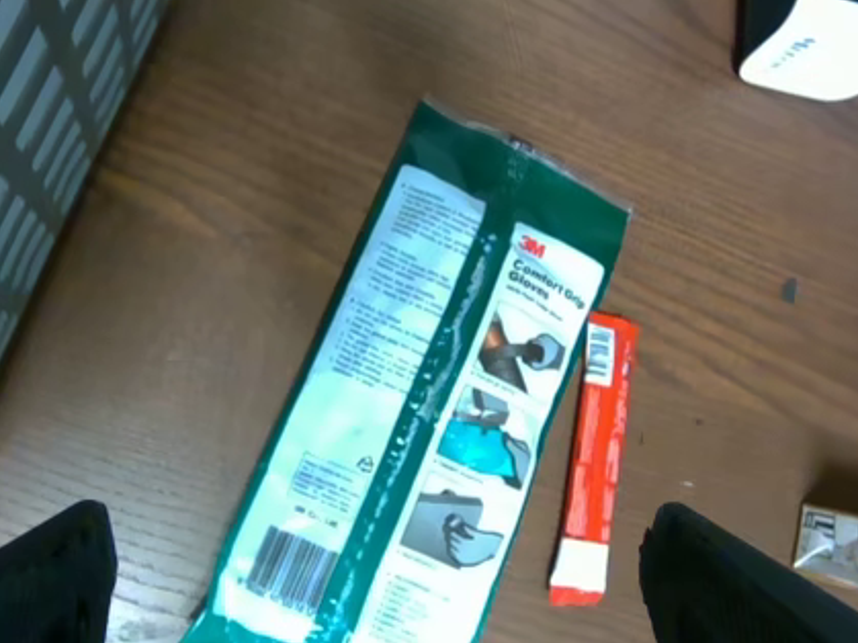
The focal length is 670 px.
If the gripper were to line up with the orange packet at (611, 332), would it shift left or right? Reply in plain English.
I'd say right.
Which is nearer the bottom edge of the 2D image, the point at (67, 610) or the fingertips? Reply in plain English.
The point at (67, 610) is nearer the bottom of the 2D image than the fingertips.
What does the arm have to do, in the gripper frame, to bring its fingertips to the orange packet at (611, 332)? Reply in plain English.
Go 13.4 cm to the right, 10.6 cm down and 25.7 cm forward.
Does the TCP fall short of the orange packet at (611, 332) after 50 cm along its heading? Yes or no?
no
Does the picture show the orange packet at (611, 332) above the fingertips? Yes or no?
Yes.
